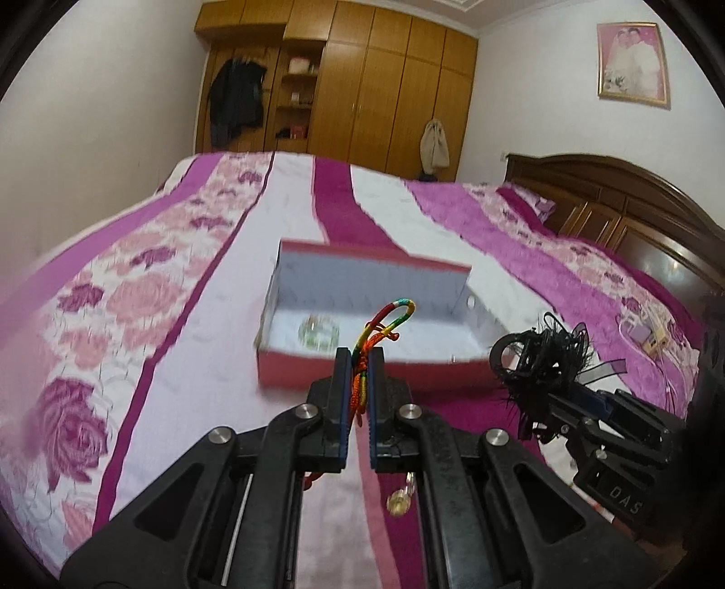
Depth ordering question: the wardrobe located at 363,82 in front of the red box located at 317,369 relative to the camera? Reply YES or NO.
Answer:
NO
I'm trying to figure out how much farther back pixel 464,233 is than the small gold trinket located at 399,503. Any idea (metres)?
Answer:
That's about 0.75 meters.
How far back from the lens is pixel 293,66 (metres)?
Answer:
Looks like 2.14 meters.
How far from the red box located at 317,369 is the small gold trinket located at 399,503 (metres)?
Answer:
Somewhere around 0.13 meters.
